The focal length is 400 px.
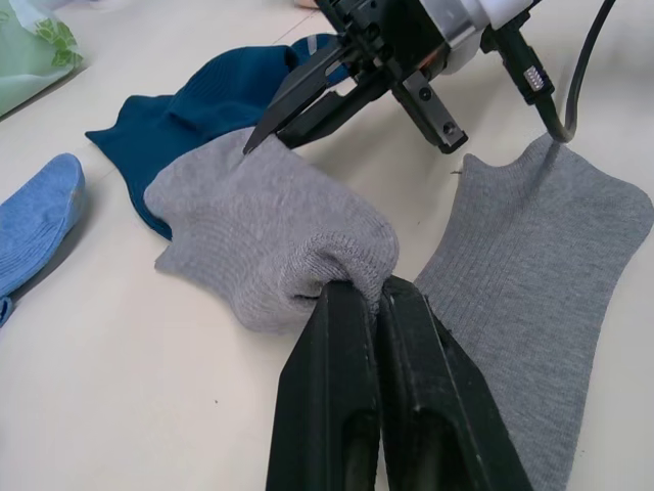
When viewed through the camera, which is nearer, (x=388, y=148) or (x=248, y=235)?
(x=248, y=235)

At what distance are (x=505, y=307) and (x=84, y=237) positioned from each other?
247mm

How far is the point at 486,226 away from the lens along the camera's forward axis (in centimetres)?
20.1

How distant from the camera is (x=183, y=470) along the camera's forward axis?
15.8 cm

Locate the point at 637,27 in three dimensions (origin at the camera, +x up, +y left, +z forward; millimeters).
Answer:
(161, -235, 302)

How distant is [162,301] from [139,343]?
0.080 ft

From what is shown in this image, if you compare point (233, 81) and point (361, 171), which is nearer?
point (361, 171)

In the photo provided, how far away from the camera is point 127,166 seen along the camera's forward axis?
11.54 inches

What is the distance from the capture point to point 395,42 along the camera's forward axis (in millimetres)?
167

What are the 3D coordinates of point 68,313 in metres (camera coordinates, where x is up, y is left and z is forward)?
(-0.039, 0.140, 0.219)

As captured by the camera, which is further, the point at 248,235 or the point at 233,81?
the point at 233,81

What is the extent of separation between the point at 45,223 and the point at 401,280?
255 mm

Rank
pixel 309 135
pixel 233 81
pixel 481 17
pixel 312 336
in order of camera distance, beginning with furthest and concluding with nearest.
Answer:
pixel 233 81 → pixel 309 135 → pixel 481 17 → pixel 312 336

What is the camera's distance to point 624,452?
137 millimetres

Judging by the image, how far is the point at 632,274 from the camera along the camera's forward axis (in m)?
0.177

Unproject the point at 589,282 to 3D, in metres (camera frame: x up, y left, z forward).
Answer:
(-0.018, -0.115, 0.174)

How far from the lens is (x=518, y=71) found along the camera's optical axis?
0.144 m

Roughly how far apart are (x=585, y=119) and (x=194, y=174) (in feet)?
0.771

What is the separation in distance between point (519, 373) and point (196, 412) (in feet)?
0.435

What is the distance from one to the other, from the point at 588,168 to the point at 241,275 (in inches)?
7.54

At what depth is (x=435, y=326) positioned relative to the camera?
2.81 inches

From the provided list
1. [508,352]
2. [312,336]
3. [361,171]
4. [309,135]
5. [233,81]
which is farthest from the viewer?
[233,81]

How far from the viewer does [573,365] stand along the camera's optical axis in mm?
154
